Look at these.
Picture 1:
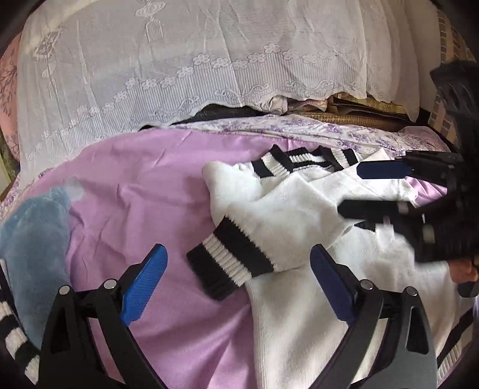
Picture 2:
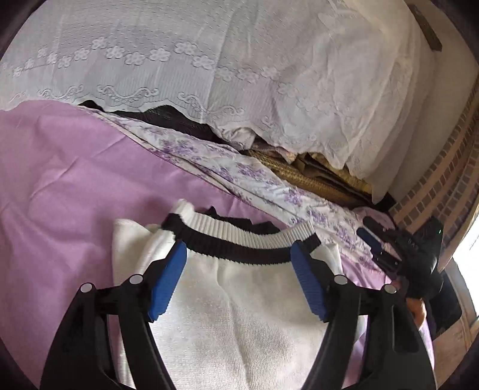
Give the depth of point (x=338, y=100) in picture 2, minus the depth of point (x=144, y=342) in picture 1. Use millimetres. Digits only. 313
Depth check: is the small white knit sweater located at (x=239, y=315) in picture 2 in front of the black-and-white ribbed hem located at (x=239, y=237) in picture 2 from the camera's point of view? yes
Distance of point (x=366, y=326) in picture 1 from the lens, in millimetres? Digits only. 41
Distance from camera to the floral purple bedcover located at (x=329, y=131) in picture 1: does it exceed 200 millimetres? yes
